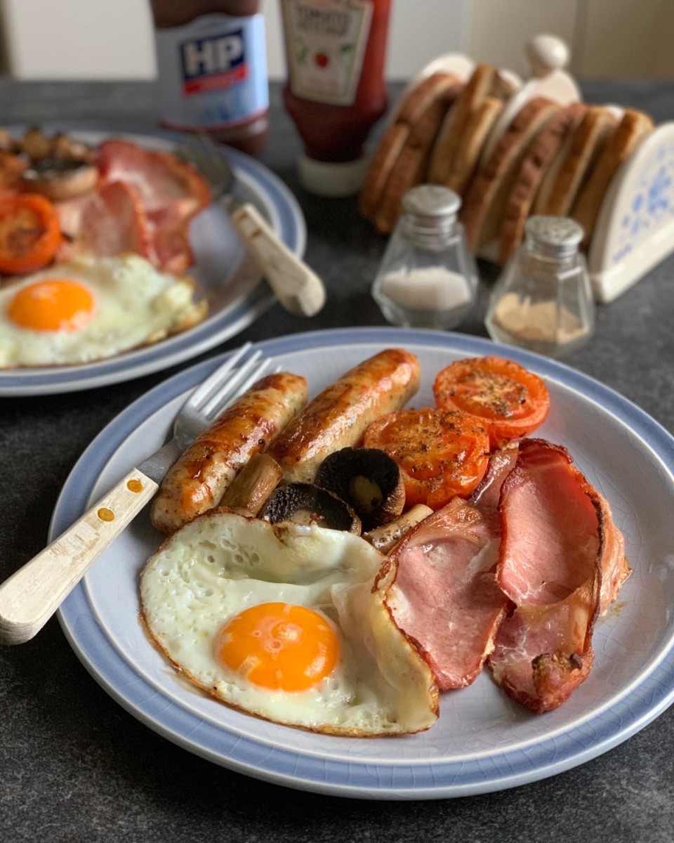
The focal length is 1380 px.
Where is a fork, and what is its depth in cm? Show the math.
Position in the image: (257, 232)
Edge pixels: (191, 140), (314, 315)
Size in pixels = √((314 − 191)² + (315 − 140)²) = 214 px
Real size ≈ 10.6 cm
Depth = focal length × real size ÷ size in pixels = 1380 × 10.6 ÷ 214 = 68.4 cm
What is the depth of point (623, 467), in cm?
58.8
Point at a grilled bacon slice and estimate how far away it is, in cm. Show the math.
Position in the image: (551, 576)
Edge pixels: (543, 709), (559, 447)
Size in pixels = √((559 − 543)² + (709 − 447)²) = 262 px
Real size ≈ 10.0 cm
Depth = focal length × real size ÷ size in pixels = 1380 × 10.0 ÷ 262 = 52.7 cm
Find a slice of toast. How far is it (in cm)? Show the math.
Position in the image: (533, 177)
Edge pixels: (498, 261), (572, 102)
Size in pixels = √((572 − 498)² + (261 − 102)²) = 175 px
Real size ≈ 9.1 cm
Depth = focal length × real size ÷ size in pixels = 1380 × 9.1 ÷ 175 = 71.8 cm
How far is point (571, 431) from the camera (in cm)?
61.1
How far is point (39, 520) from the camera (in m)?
0.584
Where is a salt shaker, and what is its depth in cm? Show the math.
Position in the image: (427, 264)
Edge pixels: (422, 326), (434, 185)
Size in pixels = √((434 − 422)² + (326 − 185)²) = 142 px
Real size ≈ 7.2 cm
Depth = focal length × real size ÷ size in pixels = 1380 × 7.2 ÷ 142 = 70.0 cm
